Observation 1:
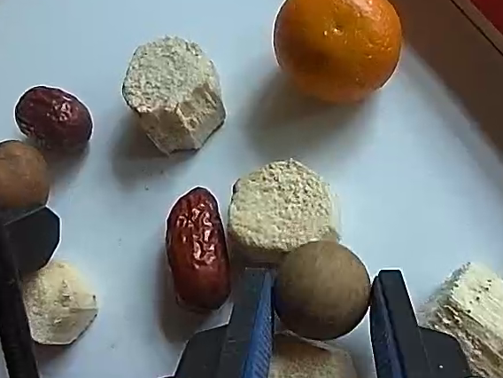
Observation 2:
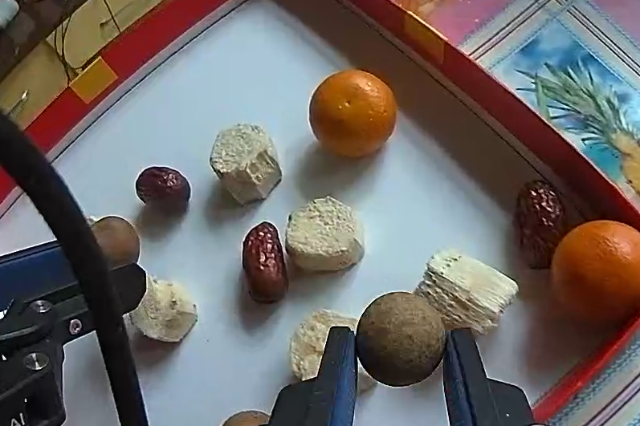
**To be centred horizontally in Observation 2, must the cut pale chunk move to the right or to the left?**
left

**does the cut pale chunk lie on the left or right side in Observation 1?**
left

